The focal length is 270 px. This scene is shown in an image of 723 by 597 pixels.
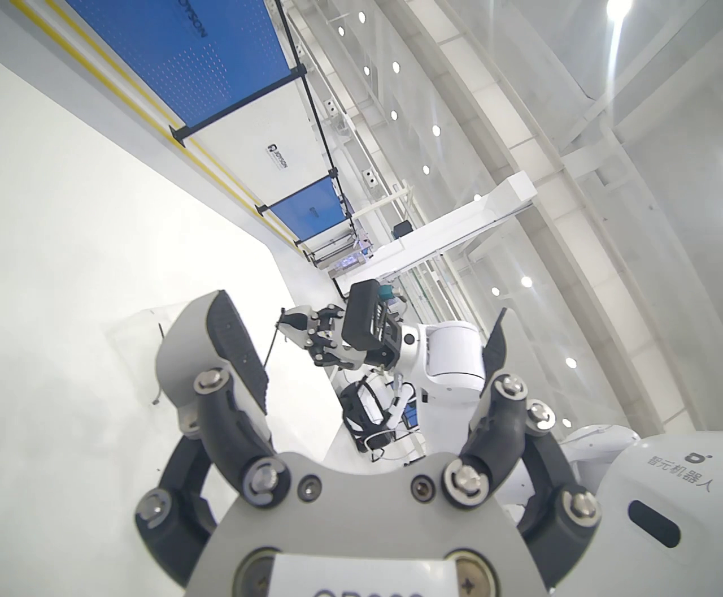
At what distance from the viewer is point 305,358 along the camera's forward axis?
731 millimetres

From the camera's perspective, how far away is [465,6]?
12.762ft

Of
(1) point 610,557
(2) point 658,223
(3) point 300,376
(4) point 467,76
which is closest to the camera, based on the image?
(1) point 610,557

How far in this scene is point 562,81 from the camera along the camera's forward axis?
3.278 m

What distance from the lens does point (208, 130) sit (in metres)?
2.233

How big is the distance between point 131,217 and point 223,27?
210.1 cm

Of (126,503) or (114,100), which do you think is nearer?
(126,503)

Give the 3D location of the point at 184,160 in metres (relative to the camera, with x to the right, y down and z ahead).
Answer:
(-1.505, -1.131, 2.142)

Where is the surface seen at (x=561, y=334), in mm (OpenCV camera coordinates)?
(3385, 630, 4608)

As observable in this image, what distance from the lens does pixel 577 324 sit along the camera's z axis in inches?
172.56

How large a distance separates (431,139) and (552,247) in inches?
118.05

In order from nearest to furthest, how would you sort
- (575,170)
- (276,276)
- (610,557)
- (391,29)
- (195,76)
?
1. (610,557)
2. (276,276)
3. (195,76)
4. (575,170)
5. (391,29)

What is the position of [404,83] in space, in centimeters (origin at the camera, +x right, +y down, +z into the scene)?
(70.9, -409.7, 499.5)

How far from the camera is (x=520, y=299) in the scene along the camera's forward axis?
204.48 inches

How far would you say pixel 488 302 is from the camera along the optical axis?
596.4 cm

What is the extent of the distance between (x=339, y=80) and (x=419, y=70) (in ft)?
5.134

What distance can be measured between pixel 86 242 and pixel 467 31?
602.2cm

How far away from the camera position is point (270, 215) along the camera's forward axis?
367.8 centimetres

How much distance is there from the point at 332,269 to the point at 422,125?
10.744ft

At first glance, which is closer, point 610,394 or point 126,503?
point 126,503

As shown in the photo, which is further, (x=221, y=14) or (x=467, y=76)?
(x=467, y=76)

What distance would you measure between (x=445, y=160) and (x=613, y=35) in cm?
291.2

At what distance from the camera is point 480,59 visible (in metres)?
4.076
